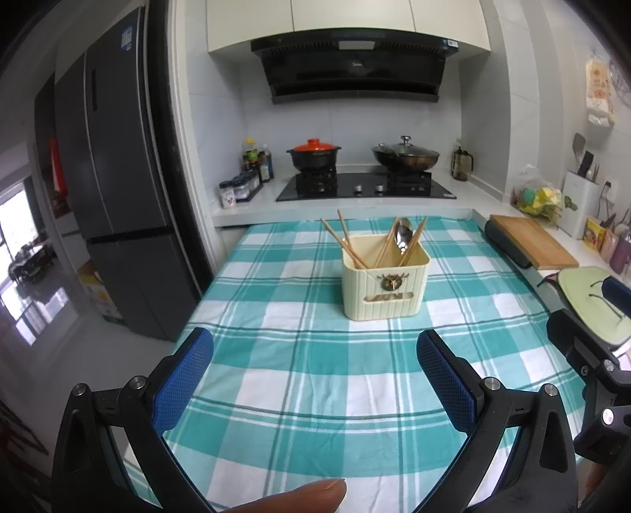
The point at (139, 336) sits 135.5 centimeters from the camera.
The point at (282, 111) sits 114.3 centimeters from the camera.
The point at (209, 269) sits 94.6 centimeters from the camera.
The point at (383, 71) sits 85.3 centimeters from the camera.
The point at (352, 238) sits 50.1 centimeters from the camera.
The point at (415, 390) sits 31.9 centimeters from the camera.
